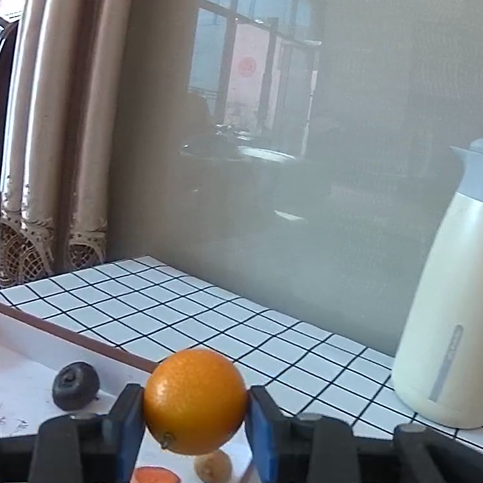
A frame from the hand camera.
**Does a 20 millimeters opening suffice to grasp the tiny orange fruit at (195, 396) across its width?
(A) No (B) Yes**
A

**As seen in the photo, which lies farther from the camera: the cream thermos jug or the tiny orange fruit at (195, 396)?
(A) the cream thermos jug (B) the tiny orange fruit**
A

